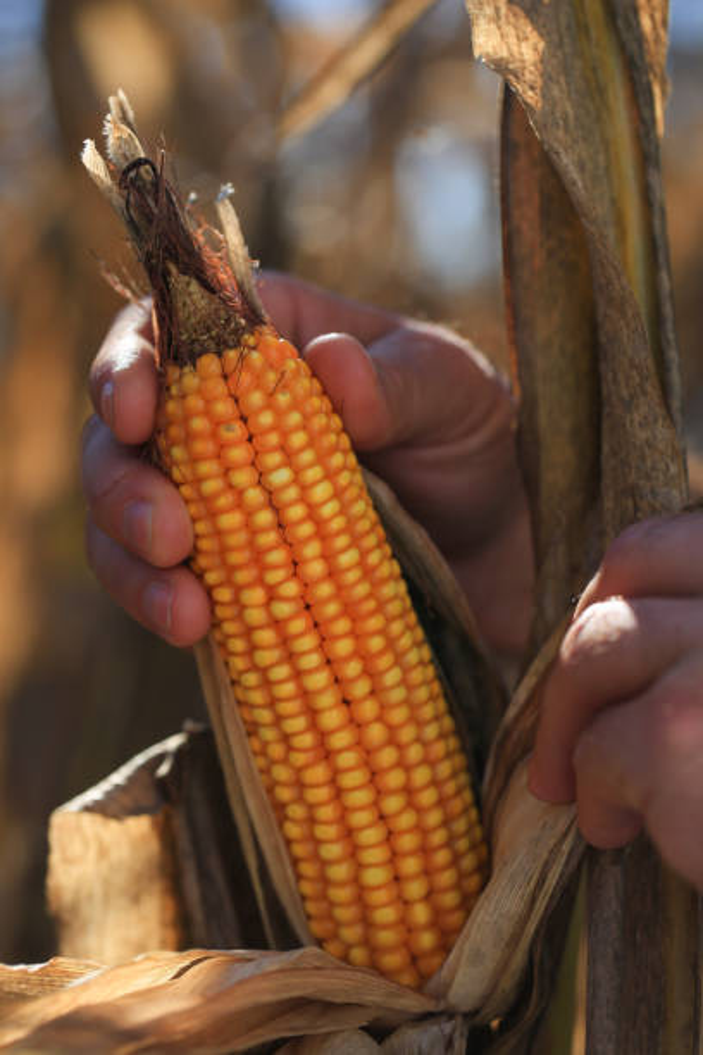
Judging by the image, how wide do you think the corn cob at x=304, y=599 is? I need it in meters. 0.048 m.
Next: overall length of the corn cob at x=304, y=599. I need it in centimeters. 22.5 cm.
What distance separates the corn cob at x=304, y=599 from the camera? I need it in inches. 13.8 in.
